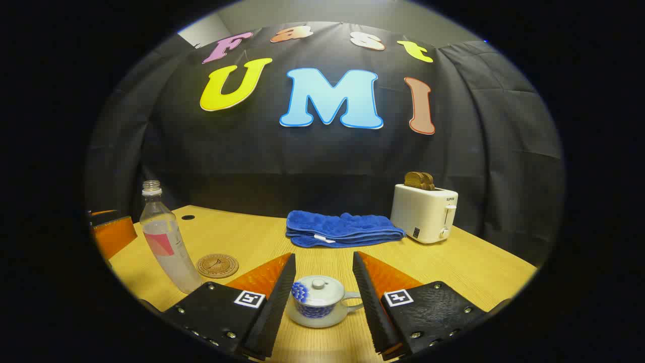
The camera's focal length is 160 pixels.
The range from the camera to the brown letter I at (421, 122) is 21.5 inches.
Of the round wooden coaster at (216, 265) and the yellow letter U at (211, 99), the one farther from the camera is the yellow letter U.
